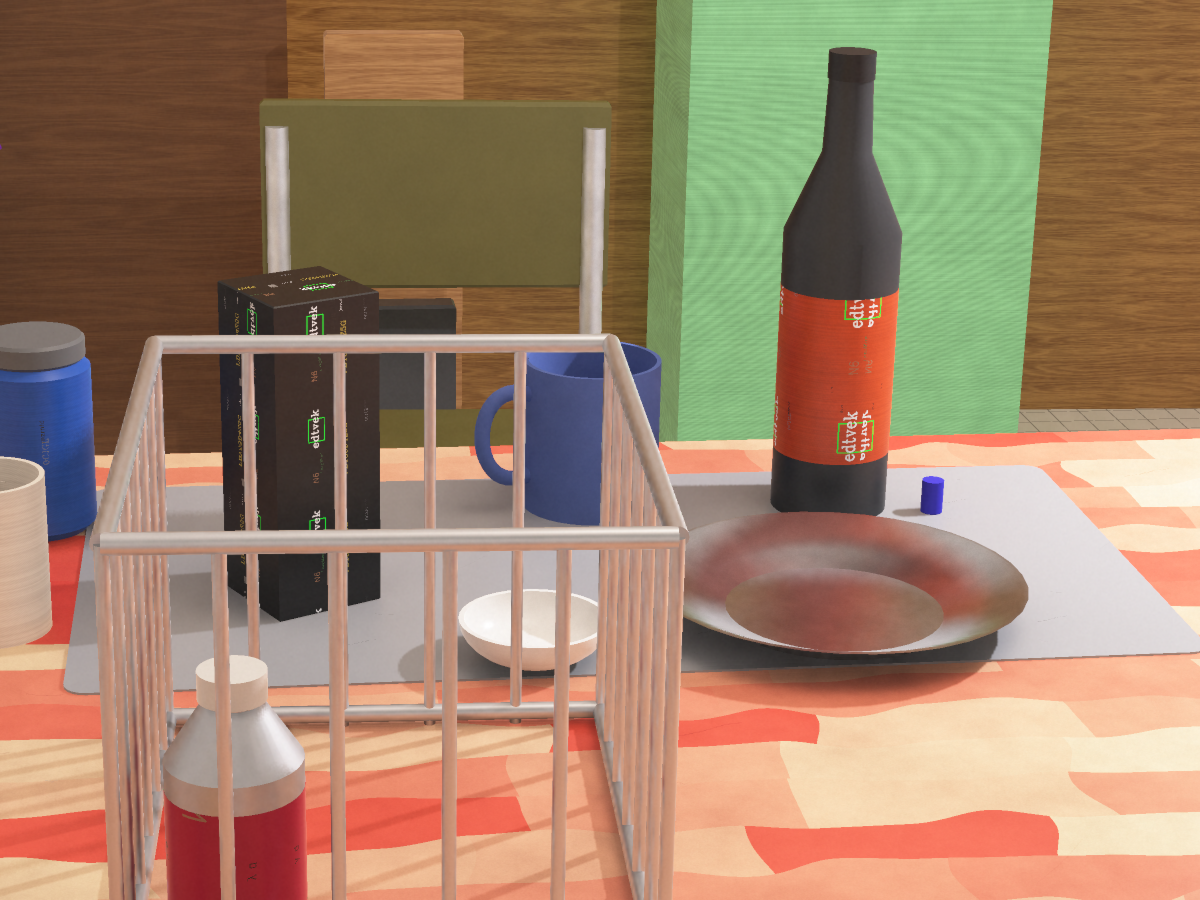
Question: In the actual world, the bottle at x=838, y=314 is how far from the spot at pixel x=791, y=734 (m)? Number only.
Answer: 0.35

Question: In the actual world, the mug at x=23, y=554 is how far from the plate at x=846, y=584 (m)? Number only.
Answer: 0.49

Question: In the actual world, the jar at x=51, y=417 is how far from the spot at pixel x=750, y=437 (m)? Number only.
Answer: 2.69

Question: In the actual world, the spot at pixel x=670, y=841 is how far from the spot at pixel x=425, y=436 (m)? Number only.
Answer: 0.30

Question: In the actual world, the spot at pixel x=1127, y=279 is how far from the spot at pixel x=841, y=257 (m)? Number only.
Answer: 3.17

